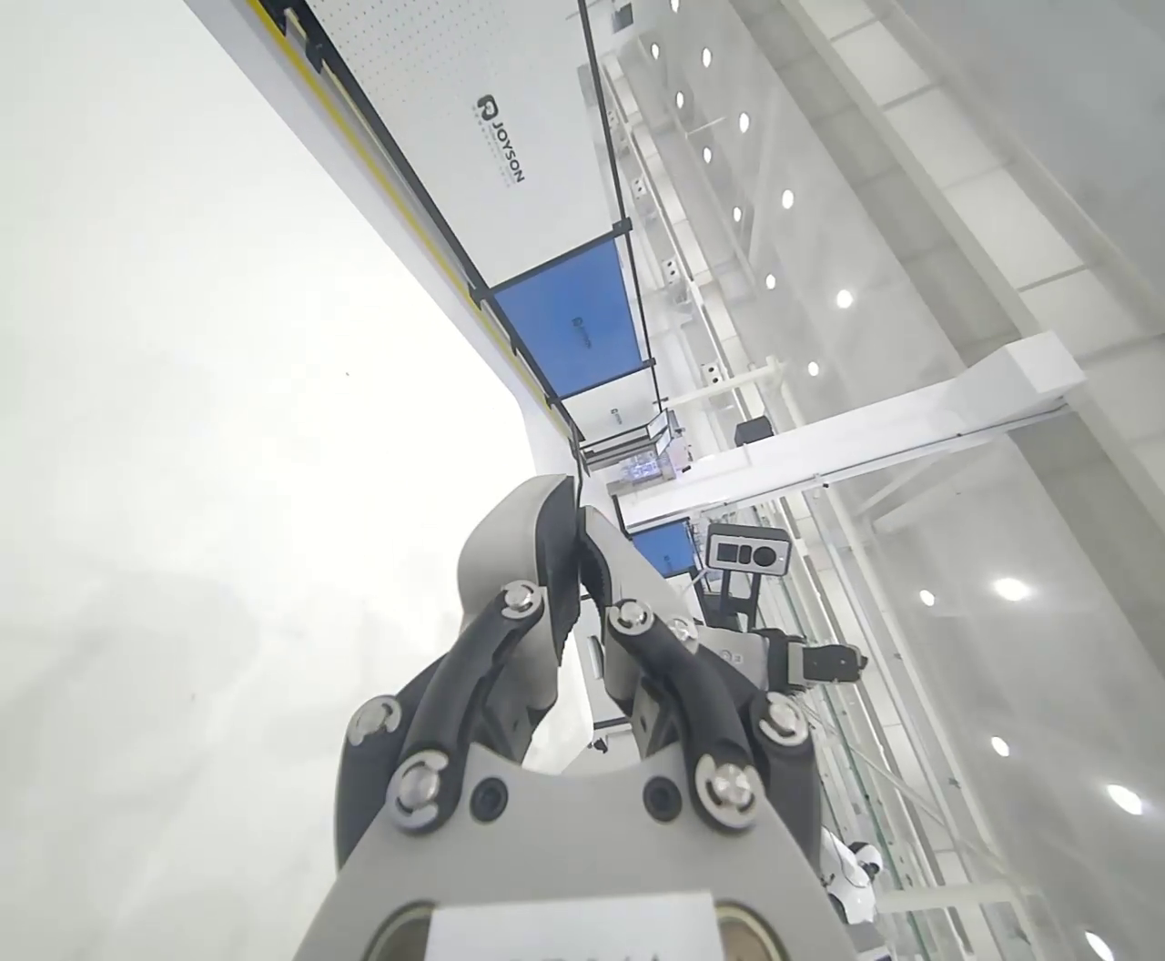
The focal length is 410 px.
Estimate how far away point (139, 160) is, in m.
0.202
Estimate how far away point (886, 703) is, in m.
4.263
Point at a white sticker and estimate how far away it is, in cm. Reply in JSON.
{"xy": [644, 925], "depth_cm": 4.5}
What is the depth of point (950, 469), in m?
3.265
